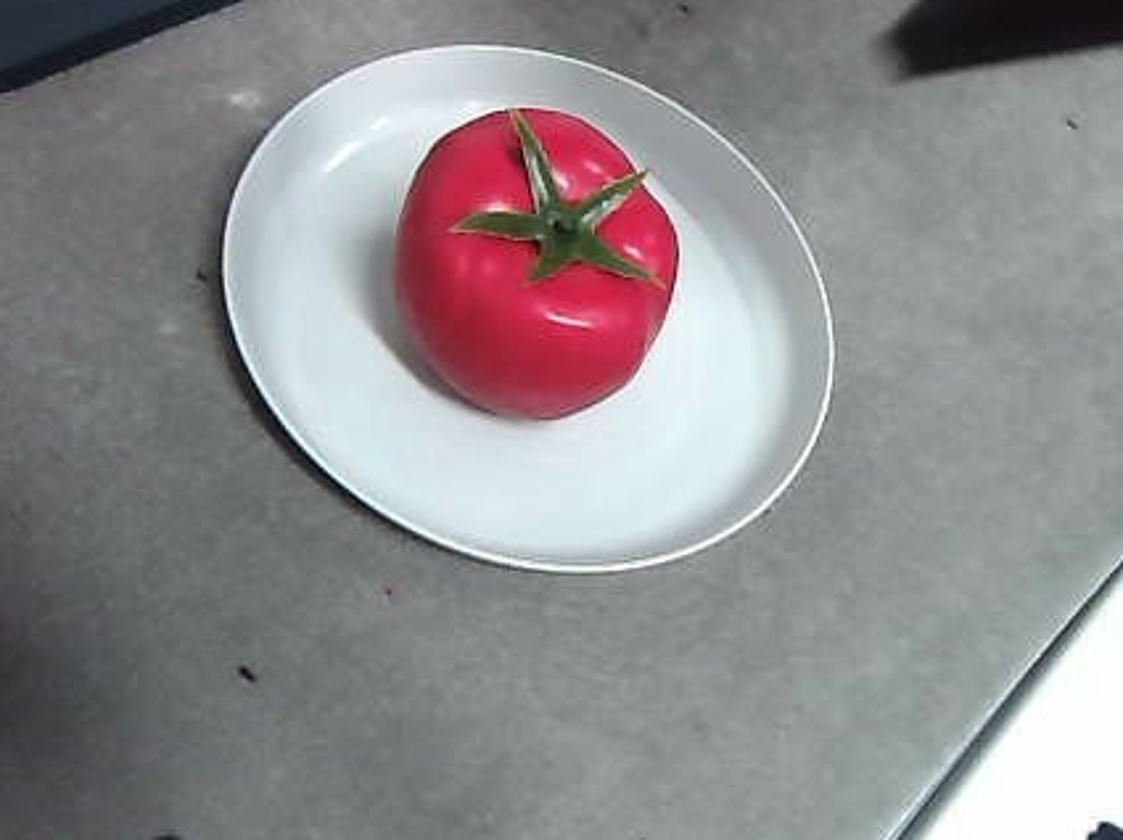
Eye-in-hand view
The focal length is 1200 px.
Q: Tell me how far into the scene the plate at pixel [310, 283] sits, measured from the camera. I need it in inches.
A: Roughly 14.1 inches from the viewpoint.
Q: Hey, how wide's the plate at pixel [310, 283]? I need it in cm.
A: That'd be about 18.8 centimetres.
